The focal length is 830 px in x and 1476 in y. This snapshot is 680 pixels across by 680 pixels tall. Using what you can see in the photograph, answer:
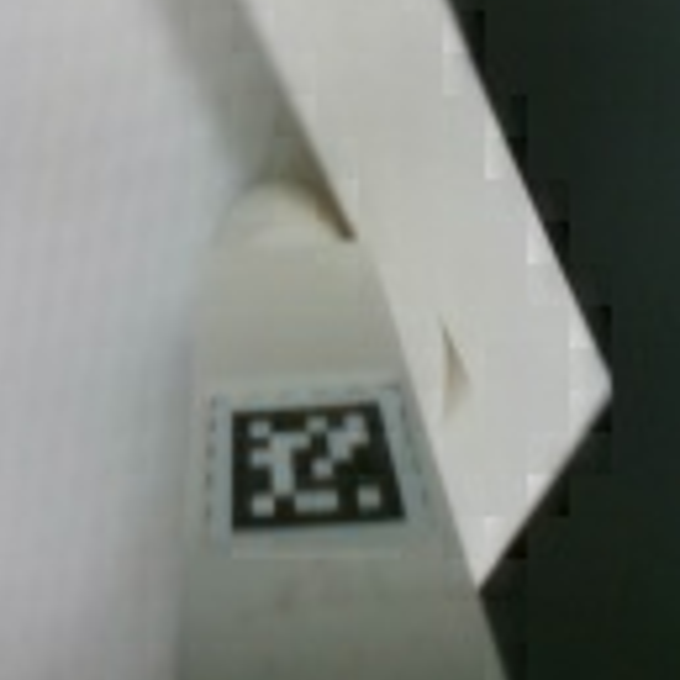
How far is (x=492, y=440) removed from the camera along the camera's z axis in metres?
0.166

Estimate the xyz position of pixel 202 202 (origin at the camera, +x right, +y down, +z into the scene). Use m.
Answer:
(-0.029, -0.017, 0.178)

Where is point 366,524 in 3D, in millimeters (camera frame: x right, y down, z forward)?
(3, 11, 89)

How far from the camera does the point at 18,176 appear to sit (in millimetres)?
171

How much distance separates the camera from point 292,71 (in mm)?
150

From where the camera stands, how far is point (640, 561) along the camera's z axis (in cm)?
20.8

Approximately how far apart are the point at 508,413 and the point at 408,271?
1.03 inches

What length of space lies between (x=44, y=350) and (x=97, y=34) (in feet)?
0.131

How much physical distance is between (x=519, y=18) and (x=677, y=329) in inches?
2.25

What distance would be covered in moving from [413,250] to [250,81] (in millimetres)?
42

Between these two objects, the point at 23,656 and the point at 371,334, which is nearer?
the point at 371,334

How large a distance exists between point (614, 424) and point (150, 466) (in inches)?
4.26

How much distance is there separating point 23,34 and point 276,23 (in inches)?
2.22

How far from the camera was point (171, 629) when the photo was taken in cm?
19.1

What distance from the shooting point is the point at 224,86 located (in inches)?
6.88

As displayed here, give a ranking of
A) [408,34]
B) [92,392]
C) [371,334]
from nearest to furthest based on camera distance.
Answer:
[371,334]
[408,34]
[92,392]

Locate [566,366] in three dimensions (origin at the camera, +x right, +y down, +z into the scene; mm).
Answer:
(44, 3, 167)

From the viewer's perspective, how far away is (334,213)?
16.7 cm

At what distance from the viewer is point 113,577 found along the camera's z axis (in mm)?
187

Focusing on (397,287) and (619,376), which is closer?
(397,287)

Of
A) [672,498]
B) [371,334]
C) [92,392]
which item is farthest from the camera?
[672,498]

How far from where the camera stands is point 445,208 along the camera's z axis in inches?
6.23

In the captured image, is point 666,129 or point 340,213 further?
point 666,129
